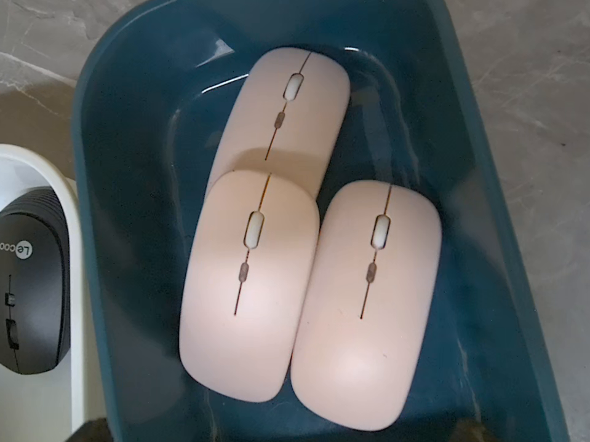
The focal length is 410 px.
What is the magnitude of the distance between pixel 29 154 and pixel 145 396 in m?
0.116

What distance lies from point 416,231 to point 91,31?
0.755 feet

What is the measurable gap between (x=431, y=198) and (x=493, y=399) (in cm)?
8.9

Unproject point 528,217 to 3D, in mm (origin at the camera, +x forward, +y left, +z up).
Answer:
(212, -114, 2)

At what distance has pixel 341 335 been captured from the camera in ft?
0.633

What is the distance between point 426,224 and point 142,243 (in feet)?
0.453

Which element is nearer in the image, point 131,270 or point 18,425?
point 131,270

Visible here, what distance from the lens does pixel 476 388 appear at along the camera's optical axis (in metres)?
0.203

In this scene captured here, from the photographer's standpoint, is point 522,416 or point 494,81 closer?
point 522,416

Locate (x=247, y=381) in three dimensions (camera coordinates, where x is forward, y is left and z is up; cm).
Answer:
(20.2, 2.4, -7.2)

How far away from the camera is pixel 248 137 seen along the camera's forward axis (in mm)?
207

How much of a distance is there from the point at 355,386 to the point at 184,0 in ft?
0.587

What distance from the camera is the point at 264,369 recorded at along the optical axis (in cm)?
19.9

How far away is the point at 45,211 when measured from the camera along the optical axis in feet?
0.713

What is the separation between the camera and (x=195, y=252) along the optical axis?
0.192 meters

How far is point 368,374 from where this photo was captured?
0.193 m

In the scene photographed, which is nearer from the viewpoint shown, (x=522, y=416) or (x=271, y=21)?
(x=522, y=416)

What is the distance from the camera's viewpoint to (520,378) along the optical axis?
0.158 metres

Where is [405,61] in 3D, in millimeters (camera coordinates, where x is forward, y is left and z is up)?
(203, -53, 73)

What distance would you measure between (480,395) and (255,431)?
0.111 m

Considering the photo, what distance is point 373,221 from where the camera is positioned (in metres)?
0.197
